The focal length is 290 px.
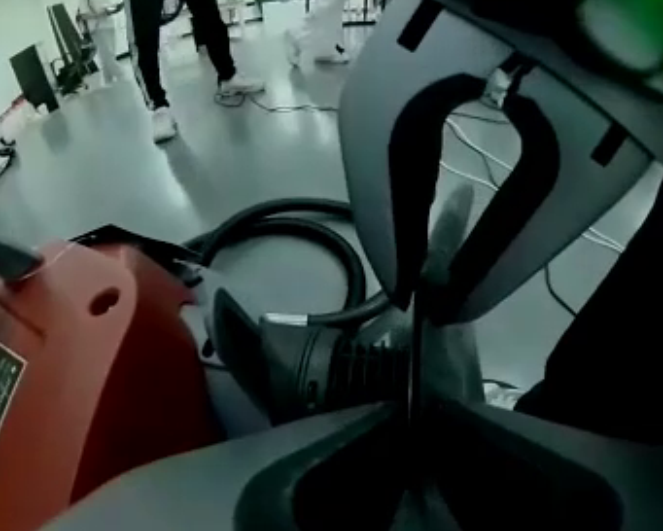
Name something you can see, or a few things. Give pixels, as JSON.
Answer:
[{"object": "black hose connector", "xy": [304, 356]}]

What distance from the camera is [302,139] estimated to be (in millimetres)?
1130

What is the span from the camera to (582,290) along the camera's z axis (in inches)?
21.46

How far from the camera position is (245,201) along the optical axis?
900mm

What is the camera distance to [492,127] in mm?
1118

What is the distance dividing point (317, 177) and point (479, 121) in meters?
0.837

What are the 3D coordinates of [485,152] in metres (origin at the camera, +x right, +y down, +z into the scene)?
(0.575, -0.449, 0.985)

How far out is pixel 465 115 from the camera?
119.0 centimetres

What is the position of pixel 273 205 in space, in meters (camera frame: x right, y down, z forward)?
(-0.148, -0.149, 0.746)

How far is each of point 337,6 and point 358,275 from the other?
2023mm

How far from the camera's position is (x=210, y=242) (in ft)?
2.233

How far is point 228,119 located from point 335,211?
94.0 cm

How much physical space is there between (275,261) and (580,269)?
78.7cm

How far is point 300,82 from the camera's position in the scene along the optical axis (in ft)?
5.411

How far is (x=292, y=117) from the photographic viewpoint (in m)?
1.282
